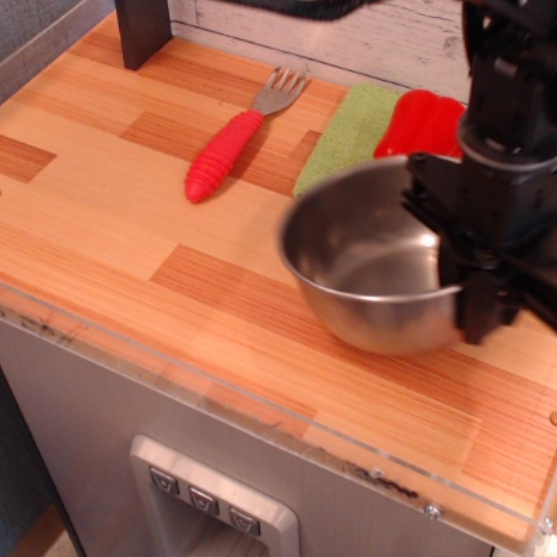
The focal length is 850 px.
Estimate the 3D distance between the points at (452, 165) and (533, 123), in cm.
7.9
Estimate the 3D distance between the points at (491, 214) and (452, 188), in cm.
3.3
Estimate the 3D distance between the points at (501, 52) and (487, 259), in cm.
9.9
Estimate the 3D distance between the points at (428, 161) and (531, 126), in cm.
8.2
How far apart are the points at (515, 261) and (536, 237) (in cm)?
1.5
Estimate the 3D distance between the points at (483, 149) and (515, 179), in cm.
1.6
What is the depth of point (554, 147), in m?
0.30
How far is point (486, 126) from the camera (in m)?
0.31
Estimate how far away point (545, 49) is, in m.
0.29
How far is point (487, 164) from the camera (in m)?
0.30
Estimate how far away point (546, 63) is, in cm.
28.2
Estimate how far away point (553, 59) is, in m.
0.28
